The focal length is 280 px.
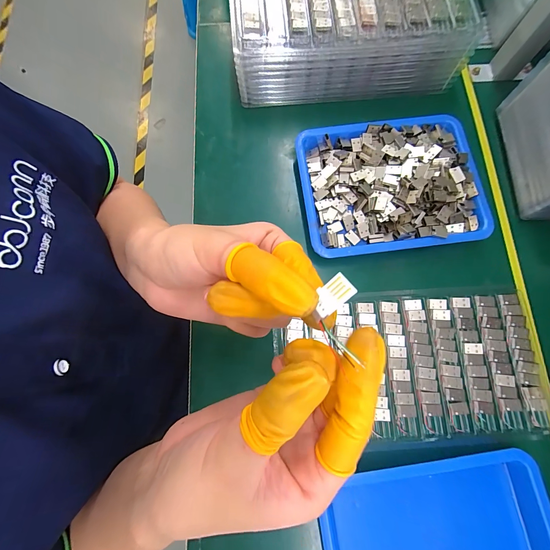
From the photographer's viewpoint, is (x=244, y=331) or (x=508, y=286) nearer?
(x=244, y=331)

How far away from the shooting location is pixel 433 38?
0.329 m

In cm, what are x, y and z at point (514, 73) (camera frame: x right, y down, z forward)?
(34.2, -28.8, 39.6)

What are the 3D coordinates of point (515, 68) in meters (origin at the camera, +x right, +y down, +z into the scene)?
(0.338, -0.290, 0.391)

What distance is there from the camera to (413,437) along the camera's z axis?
29.3 centimetres

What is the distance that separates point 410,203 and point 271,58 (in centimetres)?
24.3

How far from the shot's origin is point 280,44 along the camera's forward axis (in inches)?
13.06

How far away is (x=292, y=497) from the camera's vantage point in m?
0.118

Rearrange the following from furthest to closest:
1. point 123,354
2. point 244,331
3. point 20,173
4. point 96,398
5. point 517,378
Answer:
point 517,378
point 123,354
point 96,398
point 20,173
point 244,331

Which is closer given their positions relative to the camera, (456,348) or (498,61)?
(456,348)

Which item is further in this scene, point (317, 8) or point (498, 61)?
point (498, 61)

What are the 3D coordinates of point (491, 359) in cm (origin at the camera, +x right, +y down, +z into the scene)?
(24.0, 9.4, 30.9)

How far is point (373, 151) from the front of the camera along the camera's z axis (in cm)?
34.7

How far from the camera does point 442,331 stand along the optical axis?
31.5 centimetres

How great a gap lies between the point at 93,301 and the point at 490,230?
41.0 centimetres

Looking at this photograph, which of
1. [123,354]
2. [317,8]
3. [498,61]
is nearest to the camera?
[123,354]

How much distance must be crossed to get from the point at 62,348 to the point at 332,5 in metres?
0.457

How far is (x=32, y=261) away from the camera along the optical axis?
0.580ft

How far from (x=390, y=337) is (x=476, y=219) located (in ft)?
0.573

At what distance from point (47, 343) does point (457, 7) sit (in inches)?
20.84

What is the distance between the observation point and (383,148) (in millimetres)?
344

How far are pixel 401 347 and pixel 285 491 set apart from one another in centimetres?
23.6

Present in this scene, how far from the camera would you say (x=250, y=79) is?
36.2 centimetres
